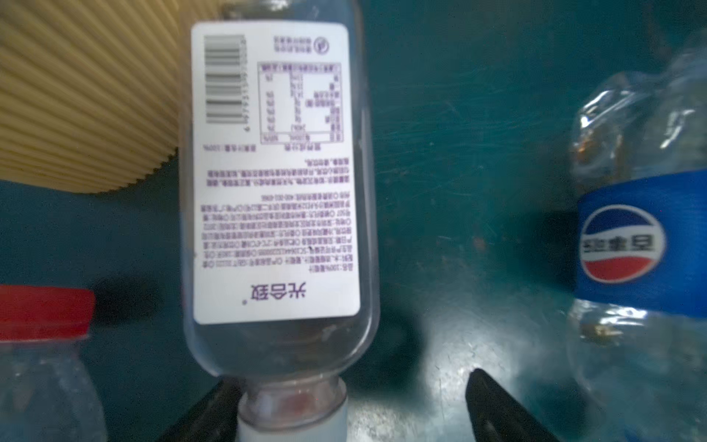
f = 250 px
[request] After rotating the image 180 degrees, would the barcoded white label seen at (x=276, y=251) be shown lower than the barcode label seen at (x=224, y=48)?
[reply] No
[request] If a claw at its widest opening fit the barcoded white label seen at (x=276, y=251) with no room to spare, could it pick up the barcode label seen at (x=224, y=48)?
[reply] Yes
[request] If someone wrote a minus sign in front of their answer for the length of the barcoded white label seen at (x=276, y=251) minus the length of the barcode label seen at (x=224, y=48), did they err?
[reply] Yes
